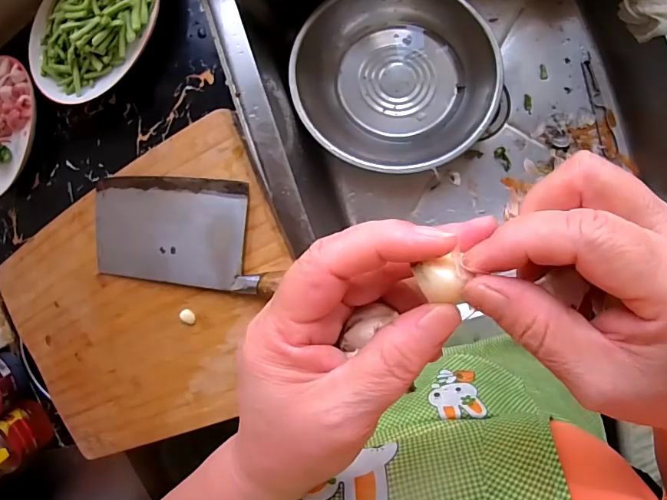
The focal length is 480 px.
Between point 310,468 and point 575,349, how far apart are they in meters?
0.105

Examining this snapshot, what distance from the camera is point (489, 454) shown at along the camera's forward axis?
230 millimetres

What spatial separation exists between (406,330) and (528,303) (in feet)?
0.140

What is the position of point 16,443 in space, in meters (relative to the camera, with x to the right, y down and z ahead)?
(-0.459, 0.250, 0.521)

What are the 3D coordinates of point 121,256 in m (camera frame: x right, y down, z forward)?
(-0.242, 0.001, 0.507)

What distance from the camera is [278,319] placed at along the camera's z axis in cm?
16.2

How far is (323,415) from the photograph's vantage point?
15.9 cm

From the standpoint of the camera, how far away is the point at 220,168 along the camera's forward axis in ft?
1.545

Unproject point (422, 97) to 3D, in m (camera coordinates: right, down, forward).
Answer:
(0.132, -0.238, 0.693)

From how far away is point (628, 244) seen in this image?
0.116 meters

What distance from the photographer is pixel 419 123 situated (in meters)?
0.671

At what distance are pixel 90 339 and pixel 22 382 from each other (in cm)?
17.6

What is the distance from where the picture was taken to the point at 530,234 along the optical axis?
134mm

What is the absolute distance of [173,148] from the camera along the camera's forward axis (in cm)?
47.8

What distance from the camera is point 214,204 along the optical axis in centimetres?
46.7
